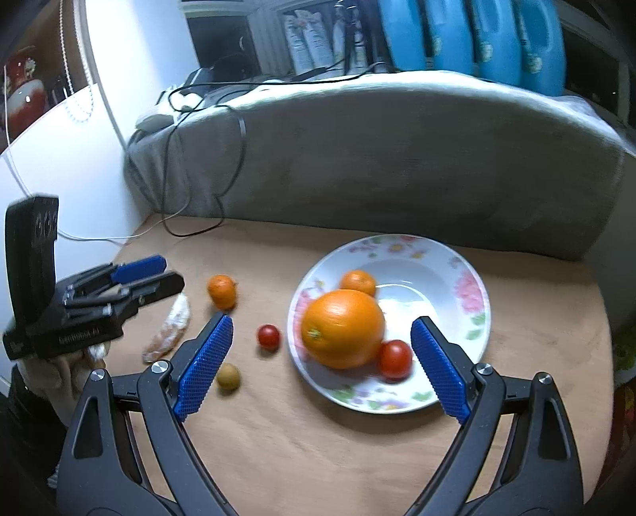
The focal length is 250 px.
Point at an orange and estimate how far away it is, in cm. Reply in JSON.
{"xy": [343, 325], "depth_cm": 15.5}
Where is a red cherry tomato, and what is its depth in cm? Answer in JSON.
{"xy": [396, 355], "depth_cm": 16.7}
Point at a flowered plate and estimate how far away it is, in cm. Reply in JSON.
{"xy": [420, 276], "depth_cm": 22.9}
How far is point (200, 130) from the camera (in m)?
0.286
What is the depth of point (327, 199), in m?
0.301
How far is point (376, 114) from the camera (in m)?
0.200
